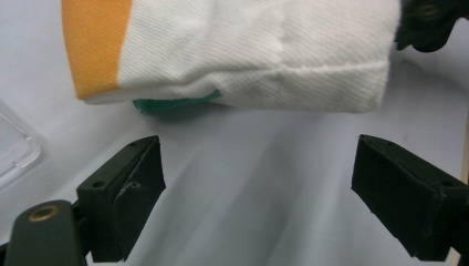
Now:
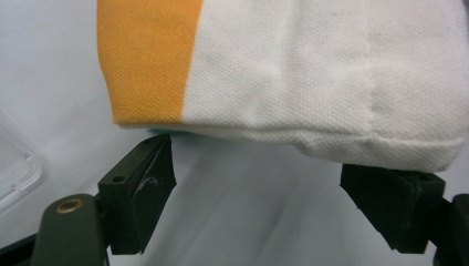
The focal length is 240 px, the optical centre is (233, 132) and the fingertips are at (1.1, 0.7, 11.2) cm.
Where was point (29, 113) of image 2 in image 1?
[26, 97]
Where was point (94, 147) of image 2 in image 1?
[91, 128]
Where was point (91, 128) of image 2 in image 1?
[87, 110]
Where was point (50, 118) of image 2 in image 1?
[47, 101]
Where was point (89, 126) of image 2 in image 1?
[84, 109]
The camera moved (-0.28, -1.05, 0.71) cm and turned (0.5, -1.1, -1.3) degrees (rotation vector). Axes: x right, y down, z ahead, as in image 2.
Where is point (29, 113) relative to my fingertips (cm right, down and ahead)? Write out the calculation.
Same point in image 1: (26, 97)
Lens distortion: small
Corrected for the turn = (26, 97) rotated by (-0.5, 1.1, 1.3) degrees = (35, 95)
Disparity in y = 95 − 113 = -18 px
Pixels from centre = 95 − 132 = -37 px
Depth = (focal length × move down − pixels from centre × move ahead) / disparity = (240 × (-1.05) − (-37) × 0.71) / (-18) = (-252 − (-26.27)) / (-18) = -225.73 / (-18) = 12.5 cm
Right of the camera = (x − centre x) × depth / focal length = (29 − 233) × 12.5 / 240 = -10.6 cm
Down from the camera = (y − centre y) × depth / focal length = (113 − 132) × 12.5 / 240 = -1.0 cm
Offset = (right, down, depth) − fingertips = (-10.6, -1.0, 12.5) − (1.1, 0.7, 11.2) = (-11.7, -1.7, 1.3) cm
Between the fingers? no
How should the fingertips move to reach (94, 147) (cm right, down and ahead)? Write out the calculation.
Same point in image 1: (91, 128)
Lens distortion: small
Corrected for the turn = (91, 128) rotated by (-0.5, 1.1, 1.3) degrees = (97, 127)
Disparity in y = 127 − 147 = -20 px
Pixels from centre = 127 − 132 = -5 px
Depth = (focal length × move down − pixels from centre × move ahead) / disparity = (240 × (-1.05) − (-5) × 0.71) / (-20) = (-252 − (-3.55)) / (-20) = -248.45 / (-20) = 12.4 cm
Right of the camera = (x − centre x) × depth / focal length = (94 − 233) × 12.4 / 240 = -7.2 cm
Down from the camera = (y − centre y) × depth / focal length = (147 − 132) × 12.4 / 240 = 0.8 cm
Offset = (right, down, depth) − fingertips = (-7.2, 0.8, 12.4) − (1.1, 0.7, 11.2) = (-8.3, 0.1, 1.2) cm
Between the fingers? no
